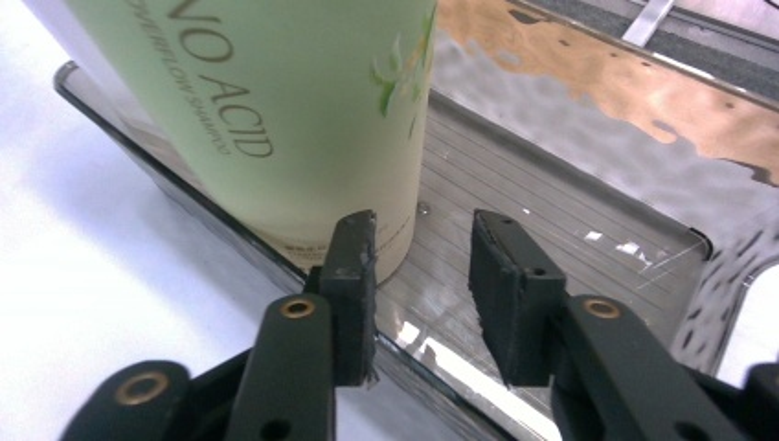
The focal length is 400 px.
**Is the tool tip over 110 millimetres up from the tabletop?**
No.

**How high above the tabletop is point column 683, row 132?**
50 millimetres.

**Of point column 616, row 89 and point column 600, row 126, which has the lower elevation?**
Point column 600, row 126.

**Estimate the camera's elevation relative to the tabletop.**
185 millimetres.

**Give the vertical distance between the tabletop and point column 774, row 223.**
39 millimetres.

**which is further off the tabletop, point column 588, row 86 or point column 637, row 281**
Point column 588, row 86.

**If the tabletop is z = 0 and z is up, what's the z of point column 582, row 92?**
46 millimetres.

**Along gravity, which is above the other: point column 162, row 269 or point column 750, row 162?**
Point column 750, row 162.

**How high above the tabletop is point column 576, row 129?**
25 millimetres.

